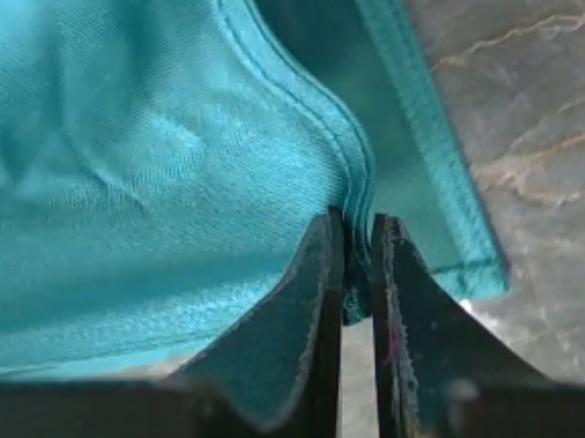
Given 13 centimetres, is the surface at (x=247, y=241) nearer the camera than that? No.
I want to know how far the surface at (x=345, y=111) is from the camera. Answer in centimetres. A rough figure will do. Roughly 15 centimetres.
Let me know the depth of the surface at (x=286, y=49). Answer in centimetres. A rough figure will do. Approximately 15 centimetres.
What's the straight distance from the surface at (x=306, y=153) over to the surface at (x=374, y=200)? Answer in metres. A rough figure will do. That's roughly 0.02 metres.
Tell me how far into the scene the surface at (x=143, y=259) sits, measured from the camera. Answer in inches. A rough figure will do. 7 inches or so.
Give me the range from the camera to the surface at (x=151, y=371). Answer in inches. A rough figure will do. It's 8 inches away.
